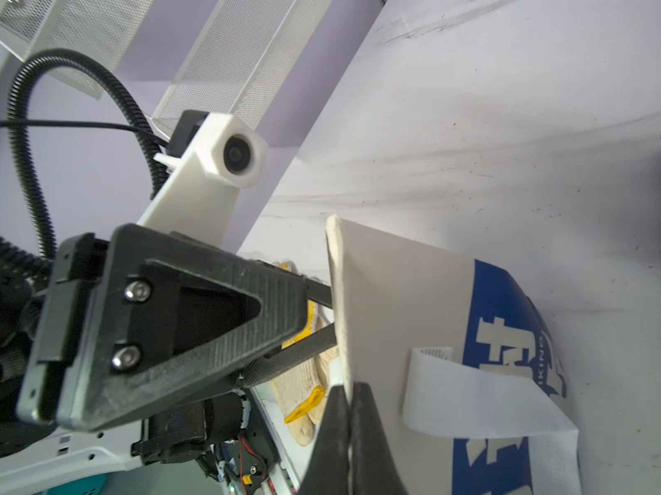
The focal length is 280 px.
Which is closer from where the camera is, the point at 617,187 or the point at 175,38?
the point at 617,187

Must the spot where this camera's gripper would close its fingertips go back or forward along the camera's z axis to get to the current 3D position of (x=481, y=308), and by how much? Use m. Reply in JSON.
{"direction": "forward", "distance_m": 0.044}

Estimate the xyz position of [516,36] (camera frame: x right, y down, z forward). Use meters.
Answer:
(0.252, -0.266, 0.353)

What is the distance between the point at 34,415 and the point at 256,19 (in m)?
0.536

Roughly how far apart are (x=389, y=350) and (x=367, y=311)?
18 millimetres

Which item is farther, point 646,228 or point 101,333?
point 646,228

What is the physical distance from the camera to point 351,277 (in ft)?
0.328

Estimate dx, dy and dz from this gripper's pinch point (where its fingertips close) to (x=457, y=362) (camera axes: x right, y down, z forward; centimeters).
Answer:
(5.3, 0.1, 3.0)

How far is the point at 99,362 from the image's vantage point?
9.7cm

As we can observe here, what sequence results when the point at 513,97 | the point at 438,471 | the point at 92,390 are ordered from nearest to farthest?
1. the point at 92,390
2. the point at 438,471
3. the point at 513,97

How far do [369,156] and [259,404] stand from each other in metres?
0.411

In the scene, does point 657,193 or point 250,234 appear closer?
point 657,193

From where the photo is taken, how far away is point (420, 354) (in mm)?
114

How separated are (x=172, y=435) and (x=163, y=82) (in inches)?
18.27

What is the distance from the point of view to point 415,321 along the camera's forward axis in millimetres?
115

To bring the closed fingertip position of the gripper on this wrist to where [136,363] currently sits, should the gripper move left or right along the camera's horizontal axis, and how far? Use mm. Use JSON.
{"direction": "left", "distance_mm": 74}

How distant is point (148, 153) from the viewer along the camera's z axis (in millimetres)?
169

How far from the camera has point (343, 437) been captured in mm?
71

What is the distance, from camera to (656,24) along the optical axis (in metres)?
0.260

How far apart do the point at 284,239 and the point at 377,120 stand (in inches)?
10.23

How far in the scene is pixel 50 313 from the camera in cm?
11.0

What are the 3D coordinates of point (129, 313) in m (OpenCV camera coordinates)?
(-0.070, 0.022, 0.103)

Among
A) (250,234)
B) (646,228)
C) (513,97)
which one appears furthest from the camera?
(250,234)

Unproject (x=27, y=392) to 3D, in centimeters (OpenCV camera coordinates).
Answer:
(-10.4, 4.7, 10.4)

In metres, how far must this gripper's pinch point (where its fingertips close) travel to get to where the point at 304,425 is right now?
0.326

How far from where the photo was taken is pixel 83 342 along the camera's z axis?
10.2cm

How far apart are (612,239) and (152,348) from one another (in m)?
0.355
